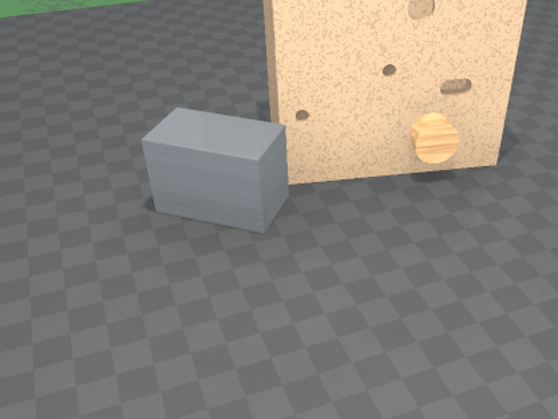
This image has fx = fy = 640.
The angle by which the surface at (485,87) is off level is 90 deg.
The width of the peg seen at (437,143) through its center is 0.027 m.
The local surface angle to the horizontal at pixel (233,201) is 90 deg.
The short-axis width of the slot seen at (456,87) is 0.010 m.
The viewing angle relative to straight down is 54 deg.
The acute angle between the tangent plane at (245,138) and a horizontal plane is 0 deg.
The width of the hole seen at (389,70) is 0.008 m.
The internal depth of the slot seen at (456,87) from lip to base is 0.008 m.
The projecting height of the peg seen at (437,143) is 0.013 m.
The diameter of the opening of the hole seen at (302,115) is 0.008 m.
